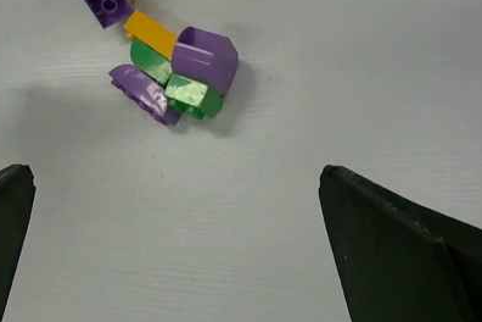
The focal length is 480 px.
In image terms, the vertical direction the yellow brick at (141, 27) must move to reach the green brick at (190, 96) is down.
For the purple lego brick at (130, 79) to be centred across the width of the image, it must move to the right.
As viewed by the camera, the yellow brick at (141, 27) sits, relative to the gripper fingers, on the left.
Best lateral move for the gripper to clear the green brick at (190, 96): left.
